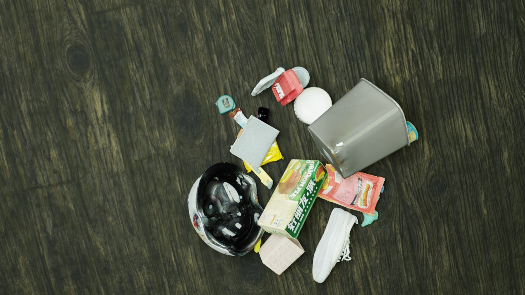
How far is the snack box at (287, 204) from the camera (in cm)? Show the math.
Endpoints: (312, 159), (275, 234)
True span ≈ 24.6 cm
Apparent span = √((312 - 275)² + (234 - 159)²) = 84 px
Focal length ≈ 380 px
Distance from the camera = focal length · true span / apparent span = 380 · 24.6 / 84 = 111.3 cm
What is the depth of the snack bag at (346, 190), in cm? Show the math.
Endpoints: (323, 182), (379, 197)
True span ≈ 18.0 cm
Apparent span = √((379 - 323)² + (197 - 182)²) = 58 px
Distance from the camera = focal length · true span / apparent span = 380 · 18.0 / 58 = 117.9 cm
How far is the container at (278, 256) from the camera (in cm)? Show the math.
Endpoints: (266, 266), (296, 238)
True span ≈ 12.6 cm
Apparent span = √((296 - 266)² + (266 - 238)²) = 41 px
Distance from the camera = focal length · true span / apparent span = 380 · 12.6 / 41 = 116.8 cm
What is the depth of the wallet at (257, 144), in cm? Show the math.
Endpoints: (265, 123), (243, 160)
True span ≈ 13.2 cm
Apparent span = √((265 - 243)² + (160 - 123)²) = 43 px
Distance from the camera = focal length · true span / apparent span = 380 · 13.2 / 43 = 116.7 cm
